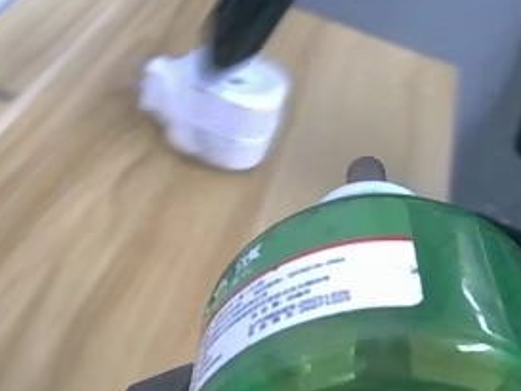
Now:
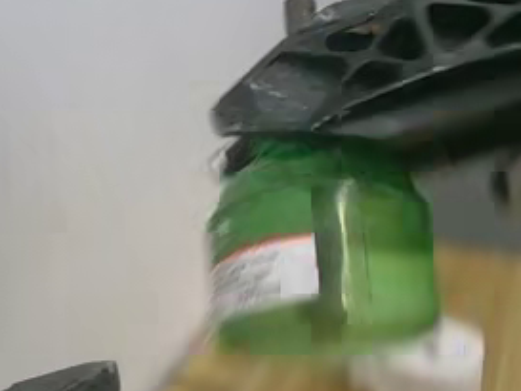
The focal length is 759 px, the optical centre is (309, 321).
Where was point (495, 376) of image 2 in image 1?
[292, 122]
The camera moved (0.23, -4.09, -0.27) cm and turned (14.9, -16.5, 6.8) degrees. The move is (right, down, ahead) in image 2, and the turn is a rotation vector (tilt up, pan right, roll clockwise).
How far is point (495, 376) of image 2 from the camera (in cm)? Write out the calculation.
Match in image 1: (292, 122)
Lens distortion: small
Corrected for the turn = (292, 122) rotated by (-14.9, 16.5, -6.8) degrees = (501, 312)
Disparity in y = 312 − 376 = -64 px
Pixels from centre = 312 − 321 = -9 px
Depth = (focal length × move down − pixels from centre × move ahead) ÷ disparity = (759 × (-4.09) − (-9) × (-0.27)) ÷ (-64) = (-3104.31 − 2.43) ÷ (-64) = -3106.74 ÷ (-64) = 48.5 cm
